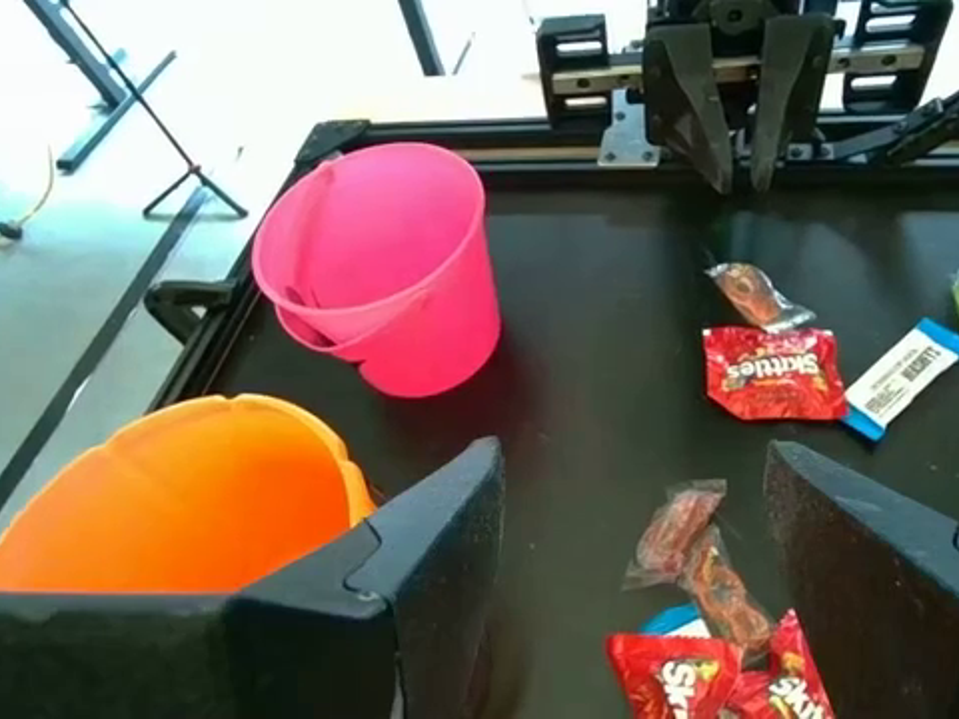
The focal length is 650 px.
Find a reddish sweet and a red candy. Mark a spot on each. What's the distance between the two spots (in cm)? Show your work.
Reddish sweet: pixel (676, 670), depth ≈ 29.1 cm
Red candy: pixel (774, 378), depth ≈ 39.9 cm
Gap across the image ≈ 15.2 cm
Depth gap = 39.9 - 29.1 = 10.8 cm
Total distance = √(gap across the image² + depth gap²) = √(15.2² + 10.8²) = 18.6 cm
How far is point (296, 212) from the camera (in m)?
0.421
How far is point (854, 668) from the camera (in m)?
0.080
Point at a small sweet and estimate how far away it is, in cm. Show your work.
Pixel: (934, 346)
Edge pixels: (883, 357), (917, 394)
Span in the image = √((917 - 883)² + (394 - 357)²) = 50 px
Real span ≈ 2.9 cm
Distance = focal length × real span / span in the image = 650 × 2.9 / 50 = 37.7 cm
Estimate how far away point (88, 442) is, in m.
1.591
